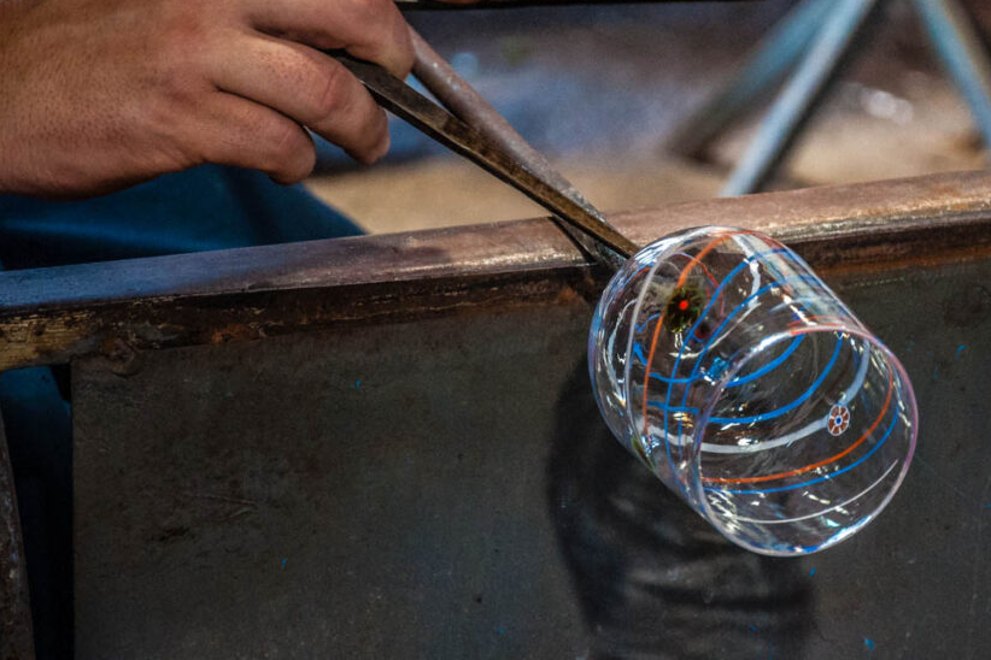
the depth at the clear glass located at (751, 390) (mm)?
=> Around 581mm.
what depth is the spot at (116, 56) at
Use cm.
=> The depth is 56.4cm.
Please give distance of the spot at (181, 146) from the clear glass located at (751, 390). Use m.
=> Estimated: 0.198m.
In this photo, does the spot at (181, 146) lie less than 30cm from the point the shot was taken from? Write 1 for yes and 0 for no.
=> 0
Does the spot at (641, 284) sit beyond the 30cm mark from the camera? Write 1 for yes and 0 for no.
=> 1
